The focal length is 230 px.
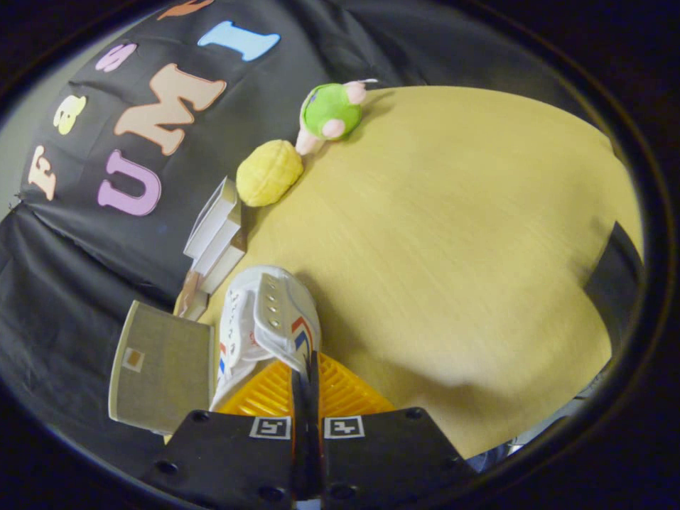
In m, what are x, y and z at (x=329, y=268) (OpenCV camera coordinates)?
(-0.011, 0.017, 0.256)

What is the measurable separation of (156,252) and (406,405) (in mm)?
1270

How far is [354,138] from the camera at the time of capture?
394mm

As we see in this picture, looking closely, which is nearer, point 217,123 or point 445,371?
point 445,371

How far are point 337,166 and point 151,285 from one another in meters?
1.237

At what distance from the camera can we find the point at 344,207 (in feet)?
0.981

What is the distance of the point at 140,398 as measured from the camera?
168 millimetres

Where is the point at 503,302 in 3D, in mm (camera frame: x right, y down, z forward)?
(107, 33, 121)

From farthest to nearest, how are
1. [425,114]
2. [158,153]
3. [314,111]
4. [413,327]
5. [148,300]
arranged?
[148,300] > [158,153] > [314,111] > [425,114] > [413,327]

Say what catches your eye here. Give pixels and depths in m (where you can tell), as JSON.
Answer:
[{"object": "yellow plush toy", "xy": [268, 172], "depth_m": 0.422}, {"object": "white shoe", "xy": [264, 319]}, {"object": "beige fabric storage box", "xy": [158, 369], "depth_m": 0.233}, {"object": "wooden table", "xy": [452, 248], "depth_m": 0.168}, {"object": "green plush toy", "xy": [332, 109], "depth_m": 0.347}]

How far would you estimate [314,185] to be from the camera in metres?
0.403

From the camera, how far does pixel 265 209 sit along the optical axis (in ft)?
1.734

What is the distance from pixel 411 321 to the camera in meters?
0.162

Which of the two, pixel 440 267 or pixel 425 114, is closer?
pixel 440 267

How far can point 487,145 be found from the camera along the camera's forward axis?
179 millimetres

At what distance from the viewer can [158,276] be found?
983 millimetres
